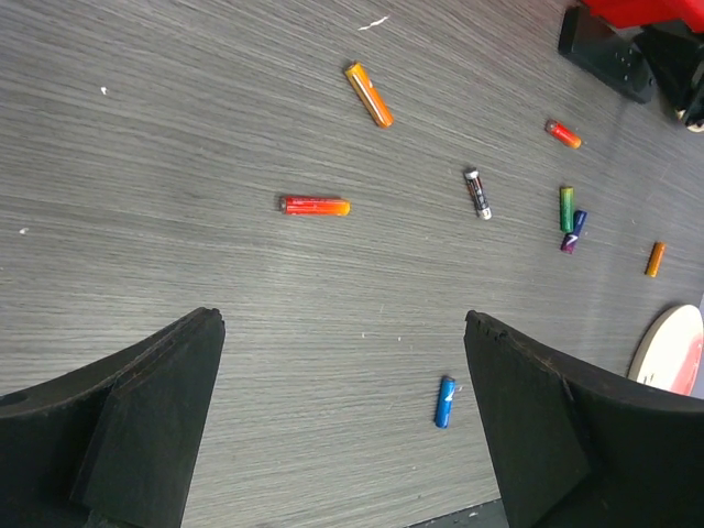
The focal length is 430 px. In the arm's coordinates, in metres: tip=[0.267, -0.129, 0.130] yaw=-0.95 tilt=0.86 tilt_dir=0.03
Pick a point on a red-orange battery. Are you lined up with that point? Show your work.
Red-orange battery: pixel (315, 205)
Spot straight below the gripper: (232, 265)
Error right in the picture ≈ 0.048 m
Error up in the picture ≈ 0.033 m
Picture right, in the arm's axes = (cos(yaw), sin(yaw)) = (cos(-0.95), sin(-0.95)) = (0.582, -0.813)
Picture up, in the arm's axes = (-sin(yaw), cos(yaw)) = (0.813, 0.582)
Move = error right × picture right + error up × picture up = 0.048 × (0.582, -0.813) + 0.033 × (0.813, 0.582) = (0.055, -0.020) m
Target = tip + move = (0.267, -0.129) + (0.055, -0.020) = (0.322, -0.149) m
Distance to move = √(0.055² + (-0.020)²) = 0.059 m
Lined up (within 0.02 m)? 0.059 ≥ 0.02, so no
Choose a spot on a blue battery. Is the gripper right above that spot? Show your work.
Blue battery: pixel (443, 402)
Spot straight below the gripper: (232, 265)
Error right in the picture ≈ 0.170 m
Error up in the picture ≈ -0.133 m
Picture right, in the arm's axes = (cos(yaw), sin(yaw)) = (cos(-0.95), sin(-0.95)) = (0.582, -0.813)
Picture up, in the arm's axes = (-sin(yaw), cos(yaw)) = (0.813, 0.582)
Move = error right × picture right + error up × picture up = 0.170 × (0.582, -0.813) + (-0.133) × (0.813, 0.582) = (-0.009, -0.216) m
Target = tip + move = (0.267, -0.129) + (-0.009, -0.216) = (0.258, -0.345) m
Distance to move = √((-0.009)² + (-0.216)²) = 0.216 m
Lined up (within 0.02 m)? 0.216 ≥ 0.02, so no
